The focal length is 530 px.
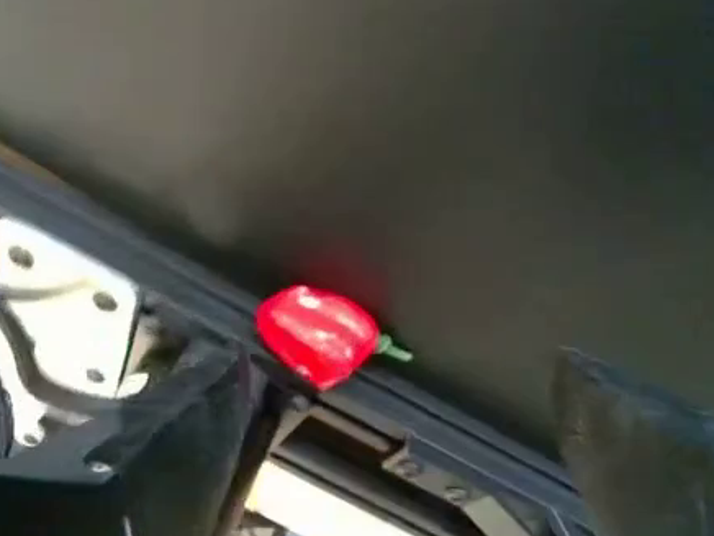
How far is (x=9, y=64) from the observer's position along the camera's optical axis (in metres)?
0.15

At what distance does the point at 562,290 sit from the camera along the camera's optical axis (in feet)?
0.52

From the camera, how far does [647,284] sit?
151 mm

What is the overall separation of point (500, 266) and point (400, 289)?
0.109 feet

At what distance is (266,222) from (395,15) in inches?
2.99

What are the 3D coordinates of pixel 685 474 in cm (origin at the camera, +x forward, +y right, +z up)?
(6.6, 4.0, -2.5)

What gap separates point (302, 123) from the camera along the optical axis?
14.4 centimetres

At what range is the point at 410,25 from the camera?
12.1 cm

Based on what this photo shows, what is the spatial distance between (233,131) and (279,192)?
0.02 m

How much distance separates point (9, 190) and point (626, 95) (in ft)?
0.61

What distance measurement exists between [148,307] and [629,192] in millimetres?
152

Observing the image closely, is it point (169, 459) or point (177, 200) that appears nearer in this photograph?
point (169, 459)

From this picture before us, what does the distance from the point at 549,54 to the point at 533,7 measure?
1.1cm

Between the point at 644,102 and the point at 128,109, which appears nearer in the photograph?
the point at 644,102

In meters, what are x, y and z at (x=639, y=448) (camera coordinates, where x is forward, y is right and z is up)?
(0.074, 0.039, -0.025)

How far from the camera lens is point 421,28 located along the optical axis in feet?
0.40

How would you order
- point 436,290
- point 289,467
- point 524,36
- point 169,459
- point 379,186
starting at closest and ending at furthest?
point 169,459
point 524,36
point 379,186
point 436,290
point 289,467

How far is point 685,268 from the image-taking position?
5.70 inches

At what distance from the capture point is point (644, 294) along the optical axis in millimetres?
154

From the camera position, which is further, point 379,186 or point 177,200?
point 177,200

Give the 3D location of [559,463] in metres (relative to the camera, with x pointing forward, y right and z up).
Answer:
(0.217, 0.082, -0.080)

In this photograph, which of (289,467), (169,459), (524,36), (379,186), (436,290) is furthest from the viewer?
(289,467)

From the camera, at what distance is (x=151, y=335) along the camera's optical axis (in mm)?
181
